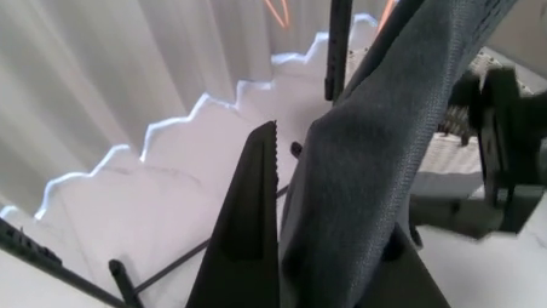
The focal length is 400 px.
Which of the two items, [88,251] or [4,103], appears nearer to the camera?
[4,103]

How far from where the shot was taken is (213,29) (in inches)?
49.87

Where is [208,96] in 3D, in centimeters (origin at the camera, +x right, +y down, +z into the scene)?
(-25.6, -22.5, 153.5)

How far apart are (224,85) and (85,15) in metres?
0.56

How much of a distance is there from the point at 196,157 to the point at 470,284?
3.128ft

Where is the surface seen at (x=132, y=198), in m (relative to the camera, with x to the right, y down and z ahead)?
(-0.490, 0.154, 1.345)

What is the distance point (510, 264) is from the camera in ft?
3.76

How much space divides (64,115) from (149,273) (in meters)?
0.56

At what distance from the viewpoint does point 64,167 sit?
1350 mm

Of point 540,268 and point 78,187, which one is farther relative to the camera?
point 78,187

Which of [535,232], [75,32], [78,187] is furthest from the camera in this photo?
[78,187]

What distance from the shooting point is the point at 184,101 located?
146.0 cm

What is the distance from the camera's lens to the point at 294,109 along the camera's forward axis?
1.51 meters

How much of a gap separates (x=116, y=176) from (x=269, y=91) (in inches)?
26.03

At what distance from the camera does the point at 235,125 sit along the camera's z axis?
1.49 metres

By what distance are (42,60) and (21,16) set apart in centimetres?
13.9

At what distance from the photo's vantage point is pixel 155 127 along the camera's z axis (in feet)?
4.86

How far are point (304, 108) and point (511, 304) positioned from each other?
0.90 meters

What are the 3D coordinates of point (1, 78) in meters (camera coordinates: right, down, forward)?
(-0.725, -0.202, 1.012)

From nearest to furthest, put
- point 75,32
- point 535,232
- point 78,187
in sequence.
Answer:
point 75,32 < point 535,232 < point 78,187

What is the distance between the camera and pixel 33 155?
126.1 cm

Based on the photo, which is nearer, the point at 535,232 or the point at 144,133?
the point at 535,232

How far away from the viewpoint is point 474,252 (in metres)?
1.17
